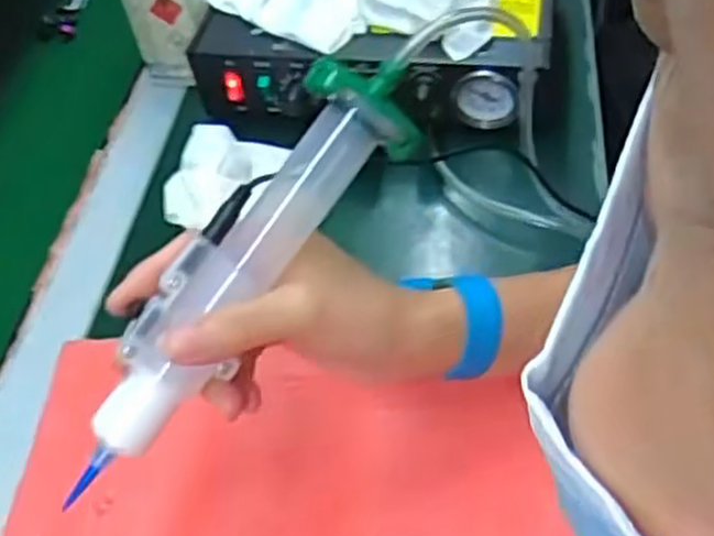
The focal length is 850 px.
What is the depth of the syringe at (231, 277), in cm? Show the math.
Edges: (401, 110), (63, 505)
Actual span: about 20.1 cm
Span in the image = sqrt((401 - 63)^2 + (505 - 110)^2) = 520 px
Depth = focal length * actual span / span in the image = 850 * 20.1 / 520 = 32.9 cm
